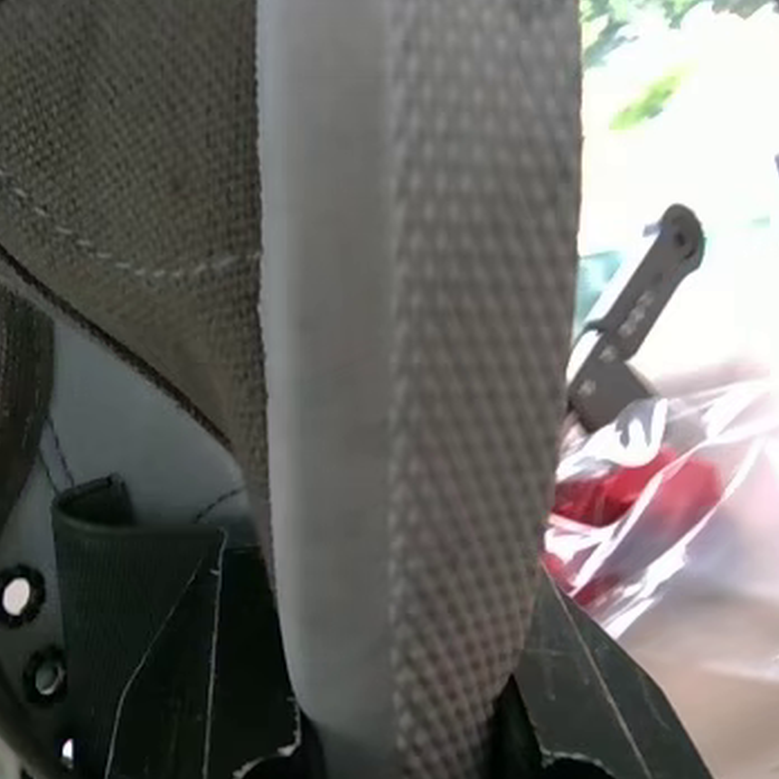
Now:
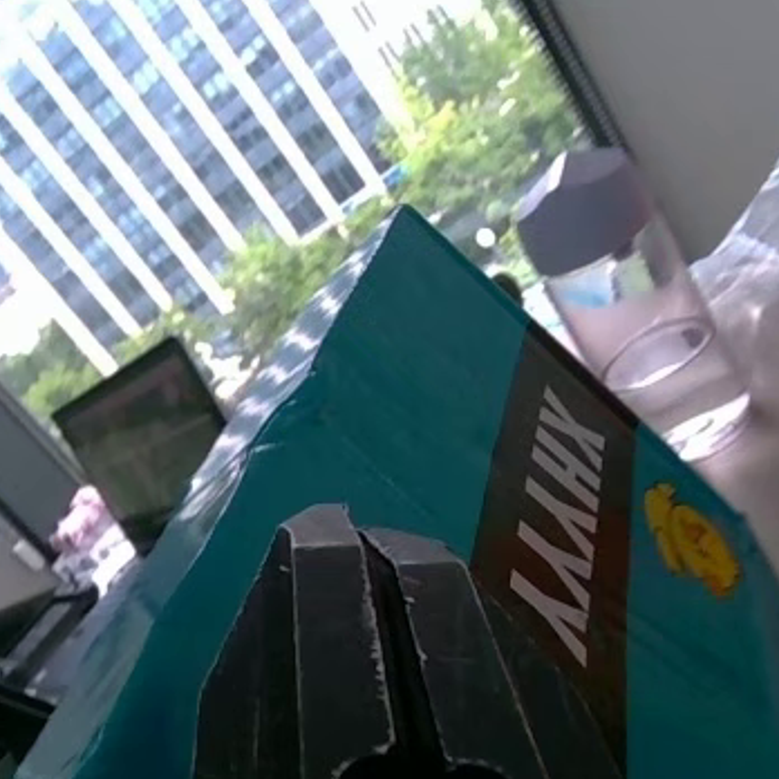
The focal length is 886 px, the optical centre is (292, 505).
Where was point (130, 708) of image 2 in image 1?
on the gripper
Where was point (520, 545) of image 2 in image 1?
out of view
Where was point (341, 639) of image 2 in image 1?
on the gripper
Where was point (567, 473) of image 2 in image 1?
out of view
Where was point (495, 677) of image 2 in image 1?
on the gripper
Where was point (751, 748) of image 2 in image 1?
out of view
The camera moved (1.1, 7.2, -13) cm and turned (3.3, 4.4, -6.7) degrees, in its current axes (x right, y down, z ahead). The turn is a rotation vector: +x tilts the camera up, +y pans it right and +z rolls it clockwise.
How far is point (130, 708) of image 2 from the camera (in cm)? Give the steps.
Match in image 1: it moves with the camera, so can't triangulate
Depth by eye ≈ 10.5 cm
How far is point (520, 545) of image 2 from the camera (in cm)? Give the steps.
Match in image 1: out of view, so can't triangulate
Depth by eye ≈ 18.4 cm
